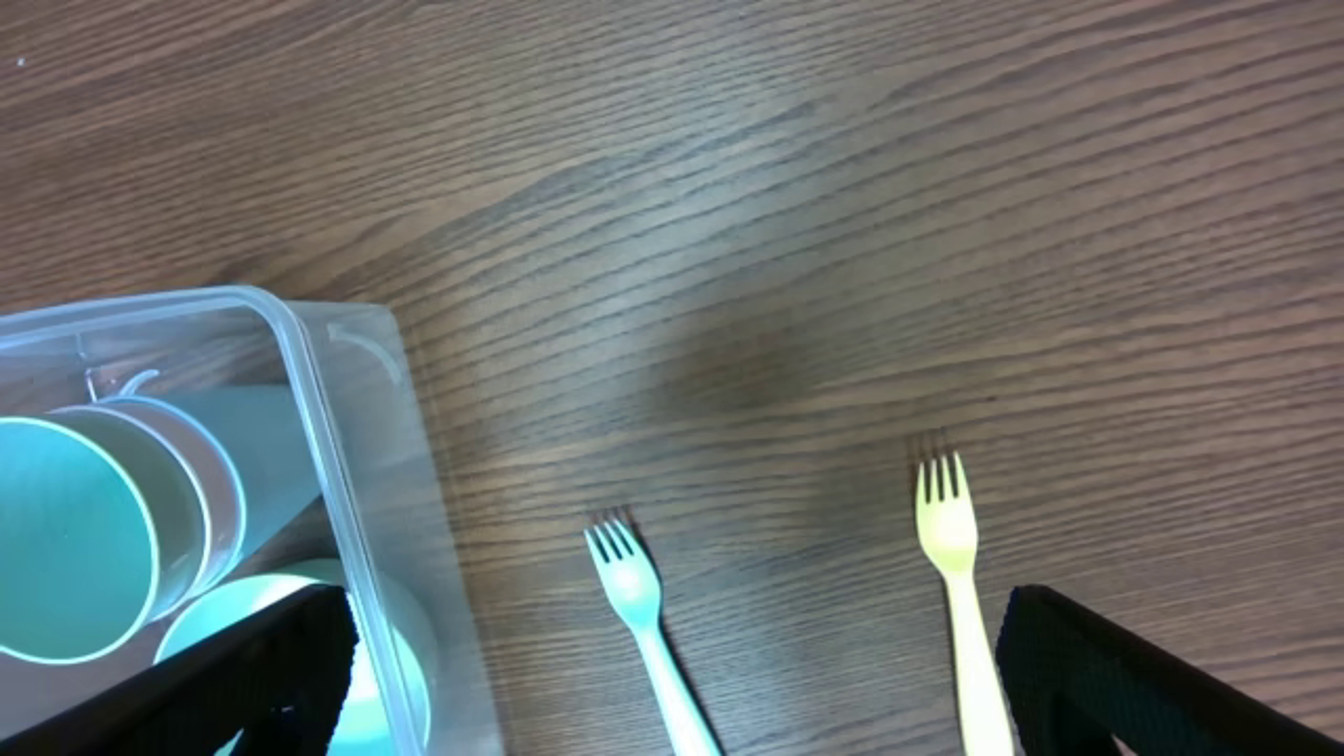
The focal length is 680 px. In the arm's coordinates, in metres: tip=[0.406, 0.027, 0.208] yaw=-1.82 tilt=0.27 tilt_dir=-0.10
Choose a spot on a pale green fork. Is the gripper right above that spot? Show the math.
Pale green fork: at (946, 513)
Spot straight below the gripper: (688, 378)
Offset right in the image ≈ 0.115 m
Offset up in the image ≈ -0.057 m
Image right, in the arm's axes = (cos(yaw), sin(yaw)) = (cos(-1.82), sin(-1.82)) = (-0.247, -0.969)
Image up, in the arm's axes = (-sin(yaw), cos(yaw)) = (0.969, -0.247)
Move = offset right × image right + offset up × image up = 0.115 × (-0.247, -0.969) + (-0.057) × (0.969, -0.247) = (-0.084, -0.097) m
New position = tip + move = (0.406, 0.027) + (-0.084, -0.097) = (0.322, -0.070) m
Length of the move = √((-0.084)² + (-0.097)²) = 0.128 m
Lined up (within 0.02 m)? 0.128 ≥ 0.02, so no
